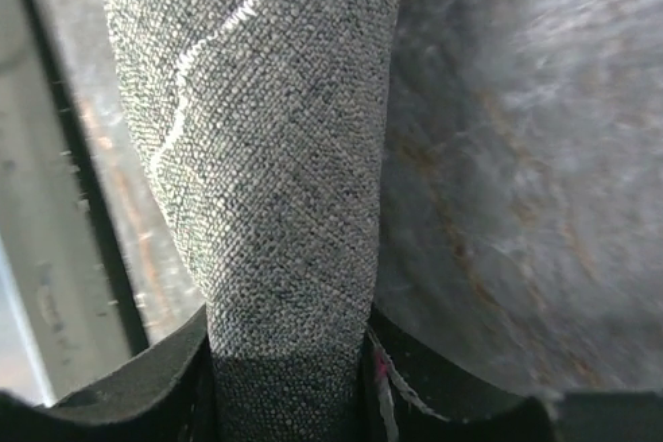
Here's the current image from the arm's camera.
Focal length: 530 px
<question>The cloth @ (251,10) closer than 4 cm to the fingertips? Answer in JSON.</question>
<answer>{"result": false}</answer>
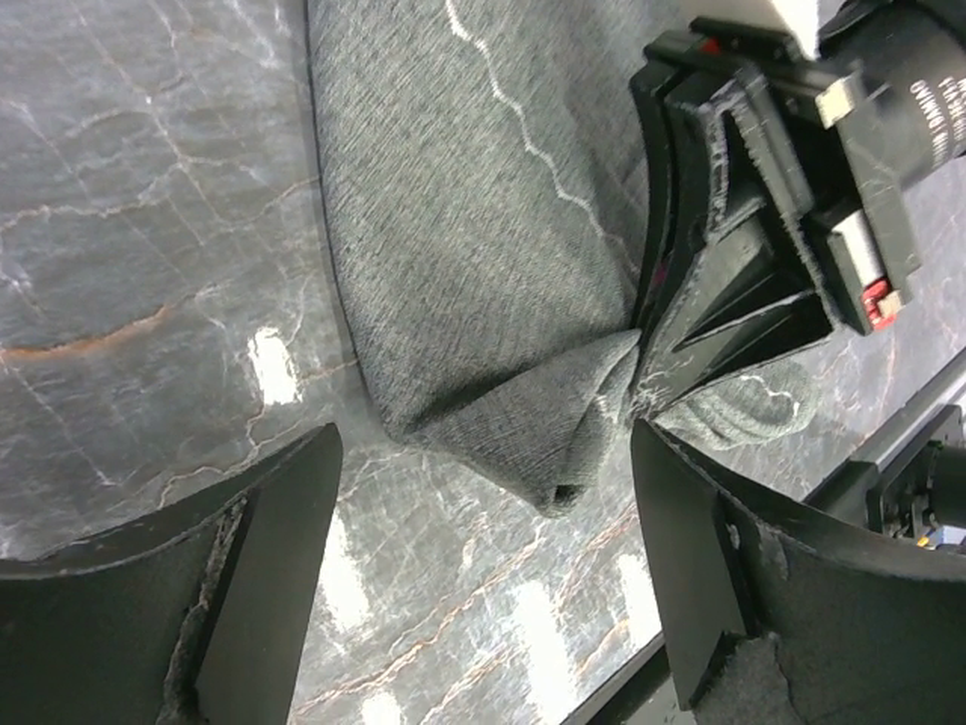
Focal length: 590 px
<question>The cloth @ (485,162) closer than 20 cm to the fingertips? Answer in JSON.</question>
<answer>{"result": true}</answer>
